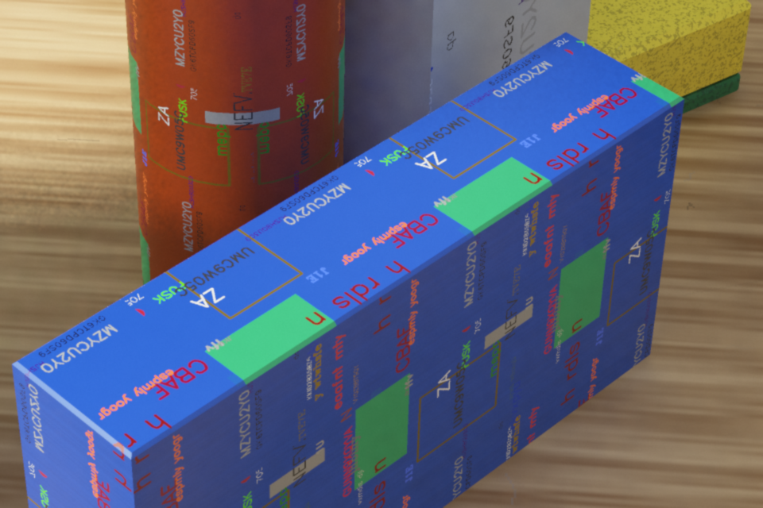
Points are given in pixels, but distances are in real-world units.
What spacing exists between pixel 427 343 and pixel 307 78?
0.076 meters

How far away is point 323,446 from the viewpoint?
498mm

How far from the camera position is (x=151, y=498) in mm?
460

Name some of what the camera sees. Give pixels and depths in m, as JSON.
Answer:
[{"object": "box", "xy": [380, 313], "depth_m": 0.489}]

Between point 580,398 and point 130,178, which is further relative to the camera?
point 130,178

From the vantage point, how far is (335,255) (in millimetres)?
494

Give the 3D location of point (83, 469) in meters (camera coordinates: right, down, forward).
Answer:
(-0.061, 0.044, 0.466)

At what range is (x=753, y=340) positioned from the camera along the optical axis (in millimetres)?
602

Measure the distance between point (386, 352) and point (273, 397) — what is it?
35mm

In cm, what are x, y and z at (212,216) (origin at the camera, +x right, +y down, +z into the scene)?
(-4.2, -0.9, 56.3)

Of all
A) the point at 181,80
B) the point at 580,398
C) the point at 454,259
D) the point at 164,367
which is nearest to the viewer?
the point at 164,367

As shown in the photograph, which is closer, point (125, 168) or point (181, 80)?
point (181, 80)

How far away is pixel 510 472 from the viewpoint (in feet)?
1.848

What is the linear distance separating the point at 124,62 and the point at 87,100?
2.1 cm

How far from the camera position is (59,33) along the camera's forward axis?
0.700 metres

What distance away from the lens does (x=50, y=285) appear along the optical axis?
2.009 ft

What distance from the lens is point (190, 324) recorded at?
0.477 meters

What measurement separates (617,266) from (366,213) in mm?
81
